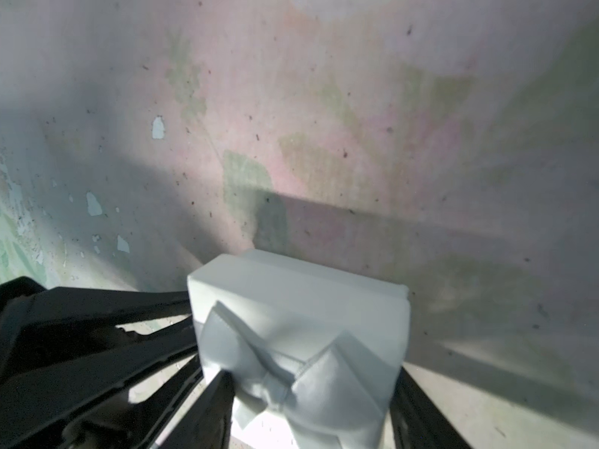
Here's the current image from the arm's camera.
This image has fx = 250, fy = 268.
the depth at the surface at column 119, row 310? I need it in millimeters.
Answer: The surface at column 119, row 310 sits about 112 millimeters away.
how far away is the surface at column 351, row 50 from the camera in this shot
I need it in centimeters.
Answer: Around 8.2 centimeters.
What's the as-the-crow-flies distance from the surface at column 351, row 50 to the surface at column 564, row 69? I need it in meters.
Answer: I'd say 0.054 meters.
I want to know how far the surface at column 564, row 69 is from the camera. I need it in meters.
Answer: I'd say 0.060 meters.
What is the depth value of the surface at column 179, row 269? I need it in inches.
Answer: Roughly 6.2 inches from the viewpoint.
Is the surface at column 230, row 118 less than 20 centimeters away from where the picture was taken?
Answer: yes
